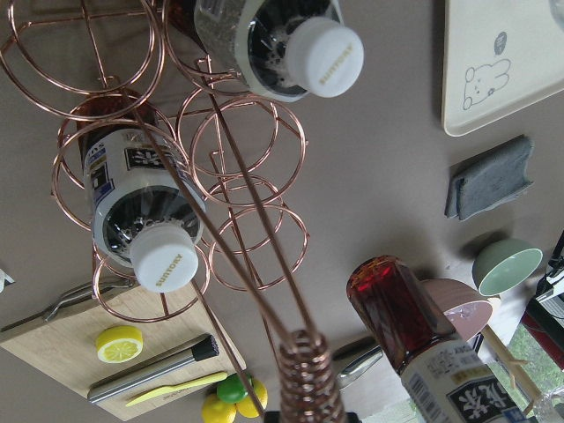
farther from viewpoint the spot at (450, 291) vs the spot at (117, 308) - The spot at (450, 291)
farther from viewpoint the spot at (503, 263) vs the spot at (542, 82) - The spot at (503, 263)
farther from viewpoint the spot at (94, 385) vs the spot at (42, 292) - The spot at (94, 385)
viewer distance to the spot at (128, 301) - 20.8 in
